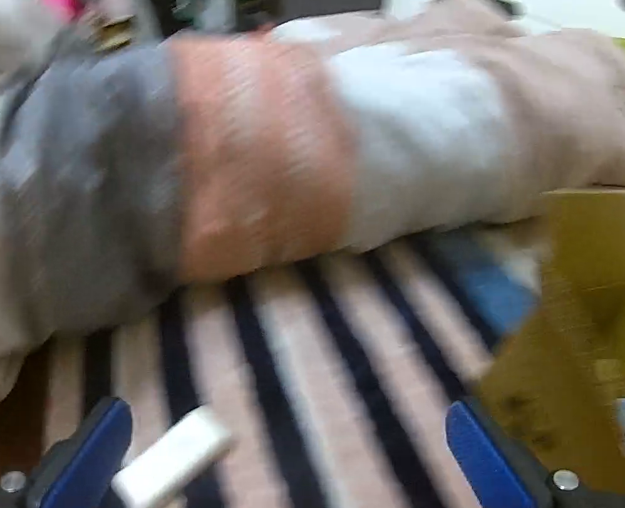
Question: Estimate how far from the lens the rolled duvet at pixel (166,166) is. Answer in a sentence.
Answer: Along the camera's viewing axis, the rolled duvet at pixel (166,166) is 10.1in out.

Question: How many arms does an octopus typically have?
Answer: An octopus typically has eight arms.

Question: Depth check: which is nearer the camera, the point at (223,255) or the point at (282,441)? Answer in a sentence.
Answer: Between the point at (223,255) and the point at (282,441), the lens is nearest to the point at (282,441).

Question: The small white block at pixel (174,458) and the point at (287,36): which one is nearer to the camera? Answer in a sentence.
Answer: Between the small white block at pixel (174,458) and the point at (287,36), the one more in the foreground is the small white block at pixel (174,458).

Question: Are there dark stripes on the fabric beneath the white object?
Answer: Yes, the fabric has dark stripes.

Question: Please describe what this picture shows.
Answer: The picture shows a blurry view of a striped fabric surface with a small white object on it, a thick bundle of grey, orange, white and pale pink bedding behind it, a cardboard box on the right, and two blue-padded gripper fingers at the lower edge.

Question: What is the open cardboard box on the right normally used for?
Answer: It is normally used for storing or transporting items.

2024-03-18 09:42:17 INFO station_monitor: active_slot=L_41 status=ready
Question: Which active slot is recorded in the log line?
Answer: The active slot recorded is L_41.

